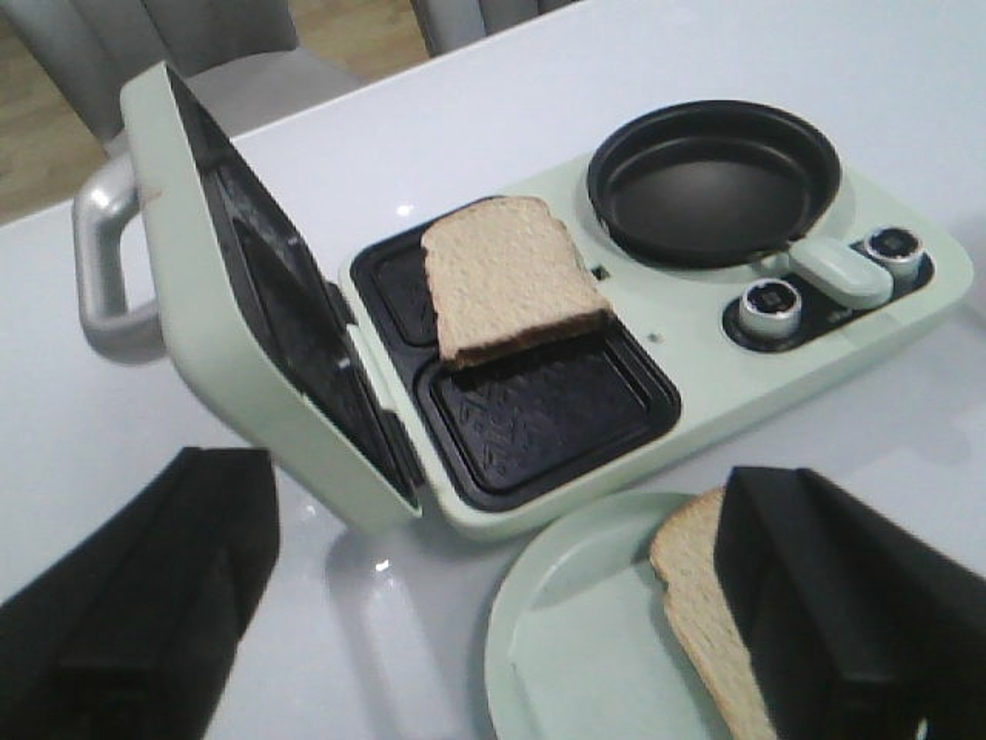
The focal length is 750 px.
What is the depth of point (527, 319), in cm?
45.3
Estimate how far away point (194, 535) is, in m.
0.086
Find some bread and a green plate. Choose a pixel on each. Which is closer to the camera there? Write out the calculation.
Bread: pixel (512, 285), depth: about 47.6 cm
Green plate: pixel (587, 662), depth: about 39.3 cm
Comparison: 39.3 < 47.6
Closer to the camera: green plate
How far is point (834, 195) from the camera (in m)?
0.482
